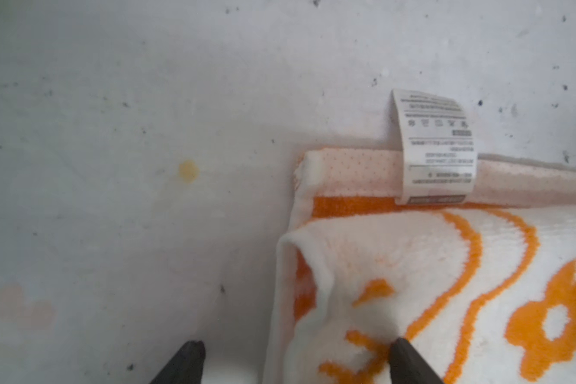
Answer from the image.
<question>which way do i move the gripper sideways to line up with the orange-and-cream towel @ (511, 292)?</question>
<answer>Right.</answer>
<question>Which sideways direction is away from the white care label @ (436, 130) for the gripper, left or right?</question>
<answer>Left.</answer>
<question>If the robot picked up the white care label @ (436, 130) and carried it over to the orange-and-cream towel @ (511, 292), would it move up or down in the image?</question>
<answer>Down.</answer>
